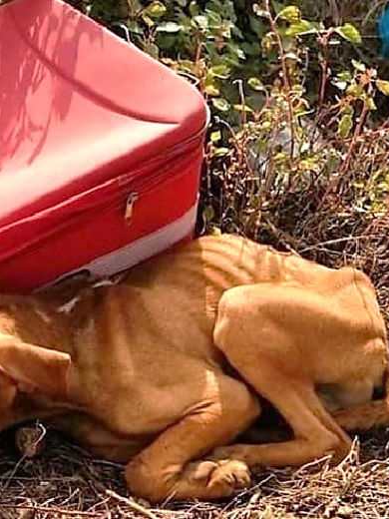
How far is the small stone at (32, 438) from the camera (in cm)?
329.7
